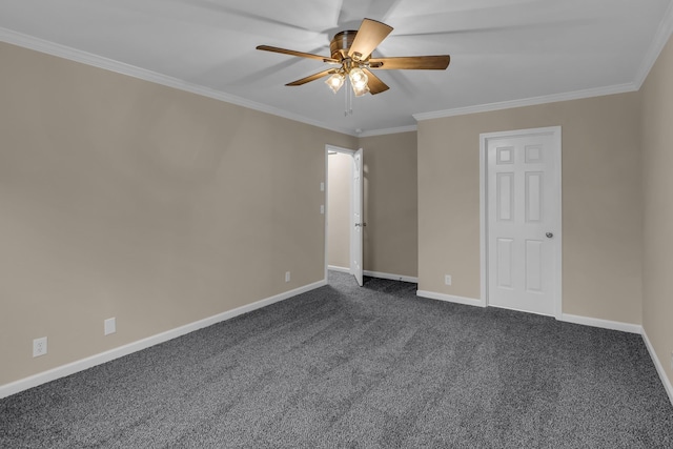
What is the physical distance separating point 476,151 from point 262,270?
2844 millimetres

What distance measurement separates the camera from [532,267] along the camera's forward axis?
13.0ft

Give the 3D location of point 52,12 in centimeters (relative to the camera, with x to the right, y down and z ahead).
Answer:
(-164, -122, 208)

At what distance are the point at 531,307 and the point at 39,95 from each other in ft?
15.8

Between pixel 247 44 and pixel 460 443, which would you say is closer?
pixel 460 443

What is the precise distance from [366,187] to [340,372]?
358 cm

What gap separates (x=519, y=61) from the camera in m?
2.80

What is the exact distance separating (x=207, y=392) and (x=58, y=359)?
1.17 m

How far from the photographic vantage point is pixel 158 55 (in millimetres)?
2701

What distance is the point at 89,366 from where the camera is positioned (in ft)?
9.00

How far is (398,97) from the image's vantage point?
3.72m

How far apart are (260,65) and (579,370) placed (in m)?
3.38

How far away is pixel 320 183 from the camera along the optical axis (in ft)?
16.5

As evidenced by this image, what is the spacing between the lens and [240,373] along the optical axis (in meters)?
2.65

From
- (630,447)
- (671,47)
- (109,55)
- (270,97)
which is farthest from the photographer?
(270,97)

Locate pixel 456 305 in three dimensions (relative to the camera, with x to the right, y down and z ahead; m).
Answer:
(1.43, 0.96, 4.30)

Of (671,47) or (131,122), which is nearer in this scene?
(671,47)

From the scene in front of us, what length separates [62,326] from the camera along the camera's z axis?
2615mm

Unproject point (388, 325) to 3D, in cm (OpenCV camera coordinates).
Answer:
(53, 102, 365)

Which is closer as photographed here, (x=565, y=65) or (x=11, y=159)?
(x=11, y=159)

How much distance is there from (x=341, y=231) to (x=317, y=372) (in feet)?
12.4

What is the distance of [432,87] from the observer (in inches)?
134

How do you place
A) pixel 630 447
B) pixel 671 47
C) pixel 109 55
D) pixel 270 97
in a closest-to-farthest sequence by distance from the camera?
pixel 630 447
pixel 671 47
pixel 109 55
pixel 270 97
